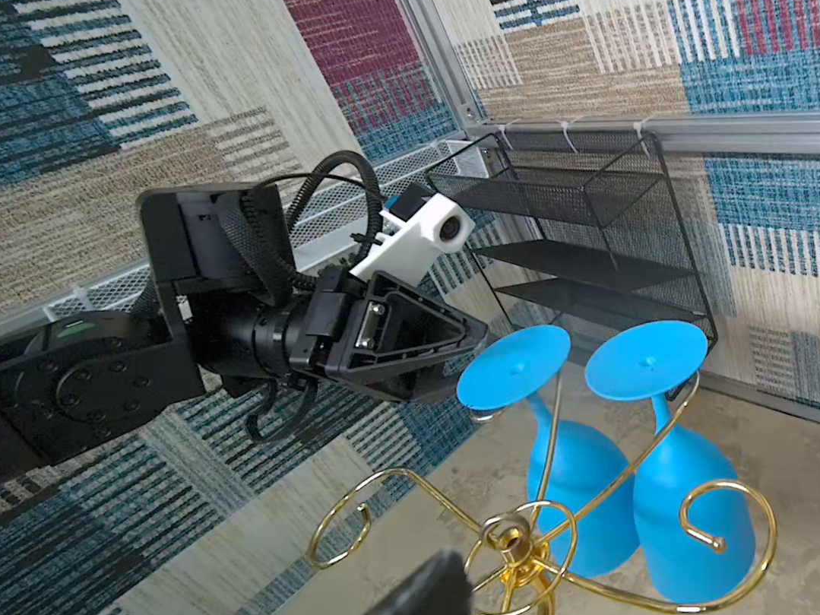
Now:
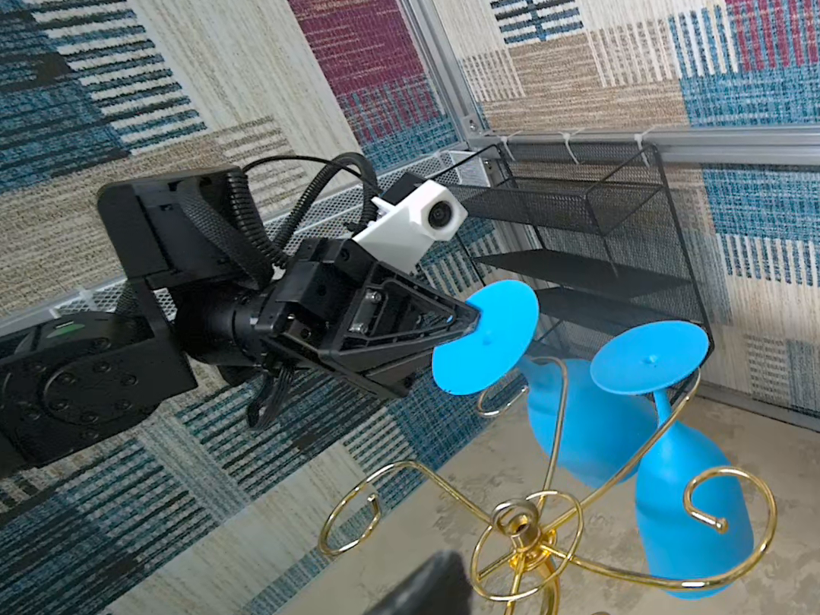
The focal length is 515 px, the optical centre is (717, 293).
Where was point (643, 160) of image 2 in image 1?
[643, 149]
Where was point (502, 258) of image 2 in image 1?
[502, 250]
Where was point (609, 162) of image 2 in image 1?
[609, 151]
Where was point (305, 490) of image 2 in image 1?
[309, 484]
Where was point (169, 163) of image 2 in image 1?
[160, 157]
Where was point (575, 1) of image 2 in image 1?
out of view
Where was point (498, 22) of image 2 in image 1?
[492, 7]
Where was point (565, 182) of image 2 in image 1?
[564, 171]
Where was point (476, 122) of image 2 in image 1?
[474, 110]
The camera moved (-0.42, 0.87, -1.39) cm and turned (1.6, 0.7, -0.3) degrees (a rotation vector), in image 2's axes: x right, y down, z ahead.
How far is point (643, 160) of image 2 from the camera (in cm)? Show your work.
Same point in image 1: (643, 149)
Lens distortion: small, but non-square pixels can throw off triangulation
Depth ~ 62.1 cm
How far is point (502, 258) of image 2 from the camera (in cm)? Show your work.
Same point in image 1: (502, 250)
Lens distortion: small
With the camera's turn undone = (502, 250) rotated by (-1.6, -0.7, 0.3) degrees = (495, 263)
Parallax in x = 495 - 502 = -7 px, too small to triangulate
Depth ~ 79.4 cm
